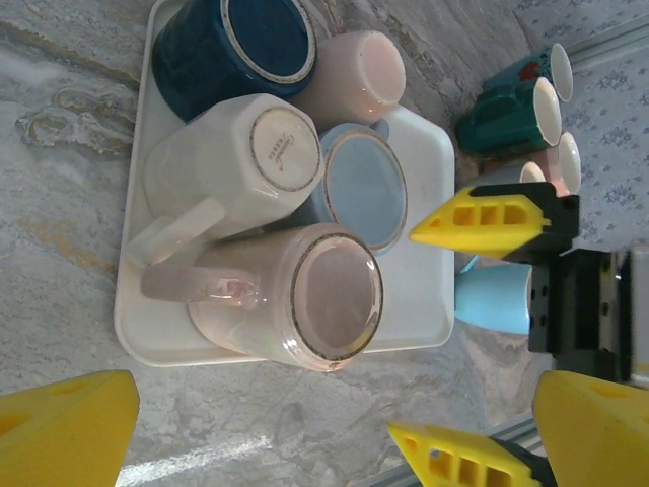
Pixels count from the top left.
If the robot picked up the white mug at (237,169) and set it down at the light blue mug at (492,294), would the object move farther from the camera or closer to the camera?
farther
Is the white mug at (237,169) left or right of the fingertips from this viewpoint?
left
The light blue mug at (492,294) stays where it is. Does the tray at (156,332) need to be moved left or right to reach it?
right
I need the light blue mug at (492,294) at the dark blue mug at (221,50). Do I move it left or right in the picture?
left
